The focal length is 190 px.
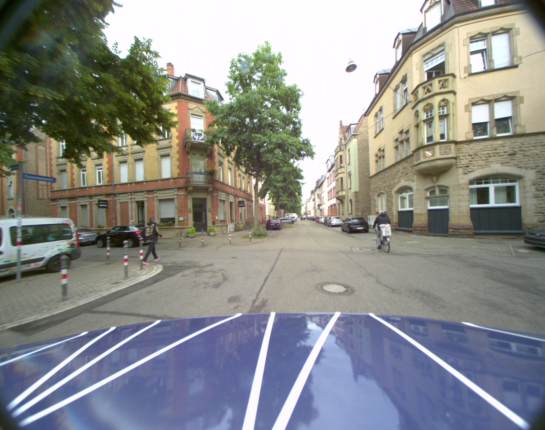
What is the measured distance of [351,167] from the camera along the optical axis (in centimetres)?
2693

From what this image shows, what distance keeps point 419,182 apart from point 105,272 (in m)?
16.5

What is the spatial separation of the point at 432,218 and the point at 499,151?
175 inches

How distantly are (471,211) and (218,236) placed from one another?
17126 mm

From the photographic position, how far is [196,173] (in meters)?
15.2

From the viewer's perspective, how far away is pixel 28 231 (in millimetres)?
5544

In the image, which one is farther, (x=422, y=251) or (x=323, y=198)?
(x=323, y=198)

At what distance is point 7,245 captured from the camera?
5043 mm

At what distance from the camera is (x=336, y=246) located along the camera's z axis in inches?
411

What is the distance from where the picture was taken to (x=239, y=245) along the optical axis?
12168mm

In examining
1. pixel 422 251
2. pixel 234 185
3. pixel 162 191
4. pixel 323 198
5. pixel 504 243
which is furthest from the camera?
pixel 323 198

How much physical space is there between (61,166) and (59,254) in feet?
71.8

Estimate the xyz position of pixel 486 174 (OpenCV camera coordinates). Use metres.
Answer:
(11.41, -2.29, 10.24)

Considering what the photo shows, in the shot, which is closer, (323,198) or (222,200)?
(222,200)

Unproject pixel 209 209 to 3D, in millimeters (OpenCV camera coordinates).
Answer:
(-5555, -642, 16683)

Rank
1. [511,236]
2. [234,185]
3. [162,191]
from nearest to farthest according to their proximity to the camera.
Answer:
[511,236] < [162,191] < [234,185]

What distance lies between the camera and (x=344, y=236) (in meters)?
15.0

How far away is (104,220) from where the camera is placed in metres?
18.2

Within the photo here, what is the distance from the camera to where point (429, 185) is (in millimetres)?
11716

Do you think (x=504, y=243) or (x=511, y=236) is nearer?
(x=504, y=243)

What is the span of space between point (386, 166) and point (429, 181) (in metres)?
5.14

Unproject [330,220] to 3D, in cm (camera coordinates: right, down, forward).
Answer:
(787, 52, 2667)

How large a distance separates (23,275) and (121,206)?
47.9 ft
